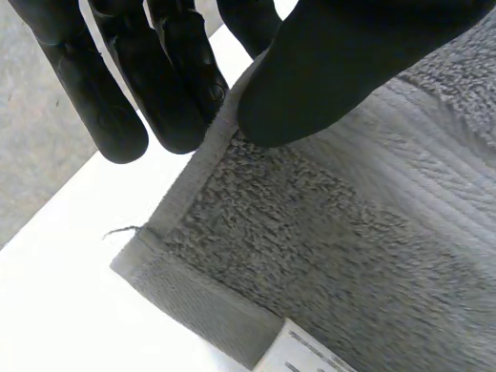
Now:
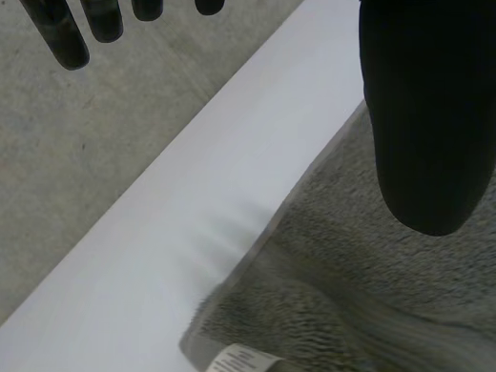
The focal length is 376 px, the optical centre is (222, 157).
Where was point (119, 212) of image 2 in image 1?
[94, 169]
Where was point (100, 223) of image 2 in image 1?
[74, 180]
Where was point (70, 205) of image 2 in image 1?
[42, 161]
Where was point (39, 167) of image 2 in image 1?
[11, 122]
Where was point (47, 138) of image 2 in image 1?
[19, 93]
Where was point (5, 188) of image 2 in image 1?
out of view
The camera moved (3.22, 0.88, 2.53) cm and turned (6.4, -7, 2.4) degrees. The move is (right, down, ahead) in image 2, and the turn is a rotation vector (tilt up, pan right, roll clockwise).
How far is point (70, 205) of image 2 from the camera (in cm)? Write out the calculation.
Match in image 1: (42, 161)
Lens distortion: small
Corrected for the turn = (42, 161) rotated by (-6.4, 7, -2.4) degrees = (96, 208)
Parallax in x = 96 - 70 = 26 px
Pixels from centre = 96 - 222 = -126 px
Depth = (focal length * move right - pixels from centre * move ahead) / parallax = (376 * 3.22 - (-126) * 2.53) / 26 = (1210.72 - (-318.78)) / 26 = 1529.5 / 26 = 58.8 cm
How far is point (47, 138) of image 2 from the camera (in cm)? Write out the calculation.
Match in image 1: (19, 93)
Lens distortion: small
Corrected for the turn = (19, 93) rotated by (-6.4, 7, -2.4) degrees = (75, 145)
Parallax in x = 75 - 47 = 28 px
Pixels from centre = 75 - 222 = -147 px
Depth = (focal length * move right - pixels from centre * move ahead) / parallax = (376 * 3.22 - (-147) * 2.53) / 28 = (1210.72 - (-371.91)) / 28 = 1582.63 / 28 = 56.5 cm
